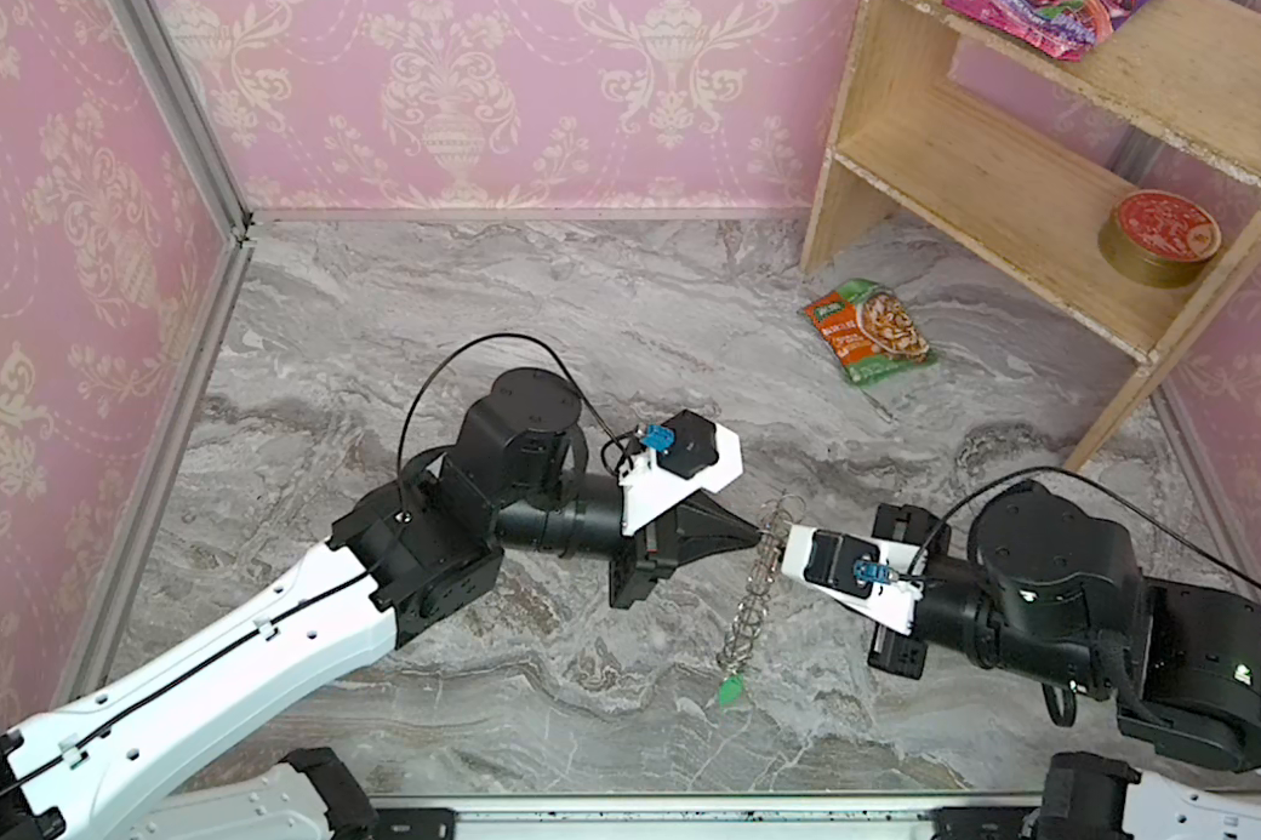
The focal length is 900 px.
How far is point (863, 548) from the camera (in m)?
0.504
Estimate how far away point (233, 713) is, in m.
0.456
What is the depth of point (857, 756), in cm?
79.7
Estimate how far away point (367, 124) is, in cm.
116.1
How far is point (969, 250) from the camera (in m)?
0.924
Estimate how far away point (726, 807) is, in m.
0.781
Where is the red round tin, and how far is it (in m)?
(1160, 238), 0.866 m
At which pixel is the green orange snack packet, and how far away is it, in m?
(872, 335), 1.091 m
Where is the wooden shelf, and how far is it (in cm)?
(1140, 247), 86.1 cm
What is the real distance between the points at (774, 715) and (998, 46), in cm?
62.9
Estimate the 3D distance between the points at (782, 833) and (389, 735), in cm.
35.6
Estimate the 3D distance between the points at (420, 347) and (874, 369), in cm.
54.2
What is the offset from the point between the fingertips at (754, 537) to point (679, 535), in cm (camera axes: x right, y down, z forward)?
-5.7, -1.5, -5.0
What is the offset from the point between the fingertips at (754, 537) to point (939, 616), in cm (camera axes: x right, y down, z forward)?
9.4, 1.9, -10.5
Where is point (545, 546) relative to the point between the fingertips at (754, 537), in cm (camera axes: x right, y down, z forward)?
-14.4, -0.9, -5.5
